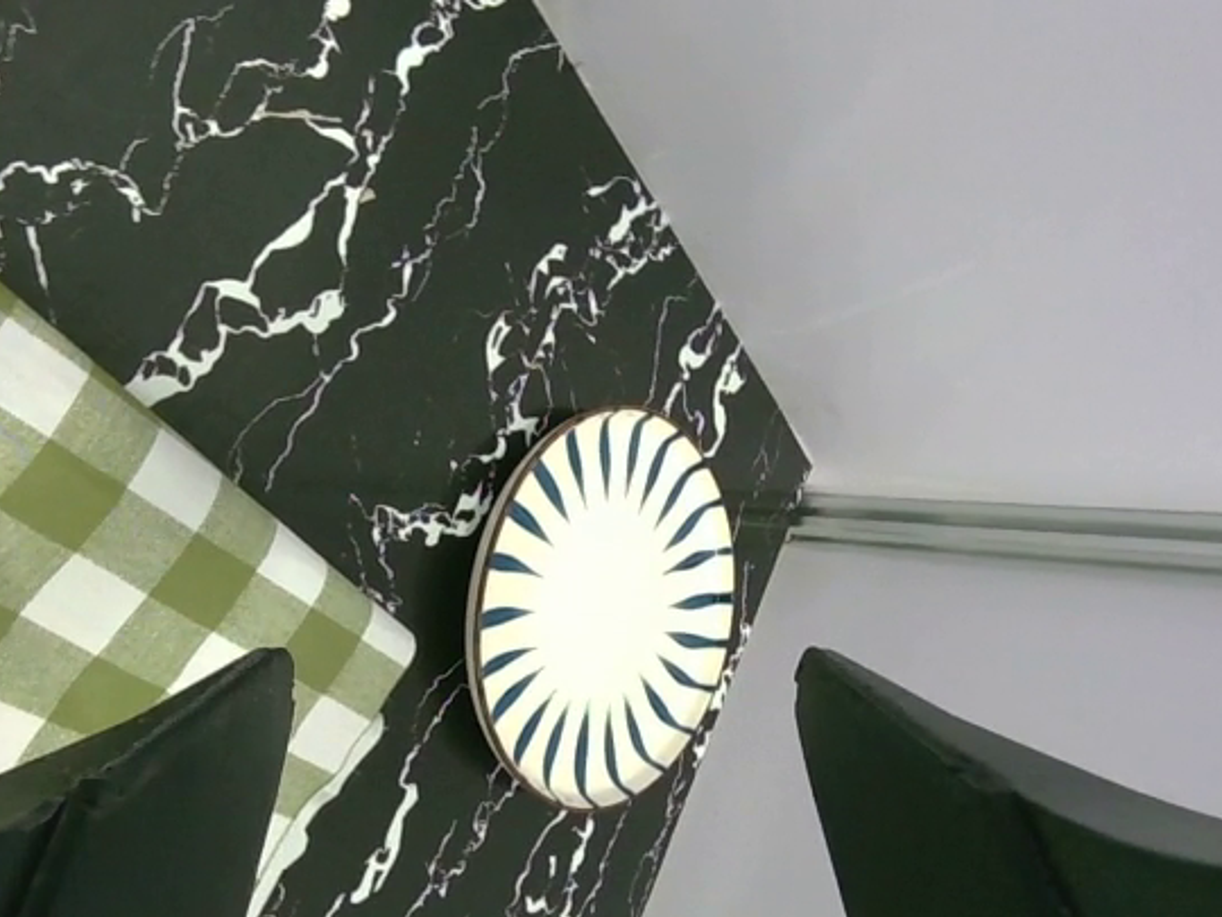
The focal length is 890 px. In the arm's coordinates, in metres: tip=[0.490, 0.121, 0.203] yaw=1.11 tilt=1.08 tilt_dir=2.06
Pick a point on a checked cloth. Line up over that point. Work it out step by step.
Checked cloth: pixel (39, 564)
Spot straight below the gripper: (120, 592)
Gap right in the image: about -0.021 m
Gap up in the image: about 0.011 m
Image right, in the arm's axes = (cos(yaw), sin(yaw)) = (cos(1.11), sin(1.11)) = (0.445, 0.896)
Image up, in the arm's axes = (-sin(yaw), cos(yaw)) = (-0.896, 0.445)
Move = gap right * image right + gap up * image up = -0.021 * (0.445, 0.896) + 0.011 * (-0.896, 0.445) = (-0.019, -0.014) m
Target = tip + move = (0.490, 0.121) + (-0.019, -0.014) = (0.471, 0.107) m
Length of the move = sqrt((-0.019)^2 + (-0.014)^2) = 0.024 m
Lined up already (within 0.02 m)? 0.024 >= 0.02, so no
